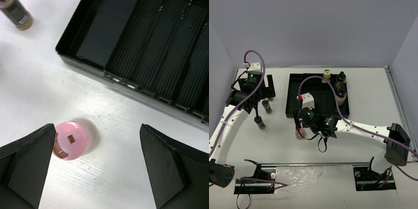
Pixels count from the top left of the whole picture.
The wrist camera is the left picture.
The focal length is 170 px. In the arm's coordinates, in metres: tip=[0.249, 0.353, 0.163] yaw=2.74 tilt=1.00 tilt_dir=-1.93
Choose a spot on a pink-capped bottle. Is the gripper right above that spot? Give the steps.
Pink-capped bottle: at (71, 140)
Going straight down, the gripper lands at: (103, 128)
Error right in the picture ≈ -0.035 m
Error up in the picture ≈ -0.015 m
Picture right, in the arm's axes = (cos(yaw), sin(yaw)) = (cos(2.74), sin(2.74)) = (-0.920, 0.391)
Picture up, in the arm's axes = (-sin(yaw), cos(yaw)) = (-0.391, -0.920)
Move = error right × picture right + error up × picture up = -0.035 × (-0.920, 0.391) + (-0.015) × (-0.391, -0.920) = (0.038, 0.000) m
New position = tip + move = (0.249, 0.353) + (0.038, 0.000) = (0.287, 0.353) m
Length of the move = √(0.038² + 0.000²) = 0.038 m
Lined up (within 0.02 m)? 0.038 ≥ 0.02, so no
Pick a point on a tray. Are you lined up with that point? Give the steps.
Tray: at (89, 39)
Going straight down, the gripper lands at: (103, 128)
Error right in the picture ≈ -0.025 m
Error up in the picture ≈ 0.168 m
Picture right, in the arm's axes = (cos(yaw), sin(yaw)) = (cos(2.74), sin(2.74)) = (-0.920, 0.391)
Picture up, in the arm's axes = (-sin(yaw), cos(yaw)) = (-0.391, -0.920)
Move = error right × picture right + error up × picture up = -0.025 × (-0.920, 0.391) + 0.168 × (-0.391, -0.920) = (-0.043, -0.164) m
New position = tip + move = (0.249, 0.353) + (-0.043, -0.164) = (0.206, 0.189) m
Length of the move = √((-0.043)² + (-0.164)²) = 0.170 m
Lined up (within 0.02 m)? 0.170 ≥ 0.02, so no
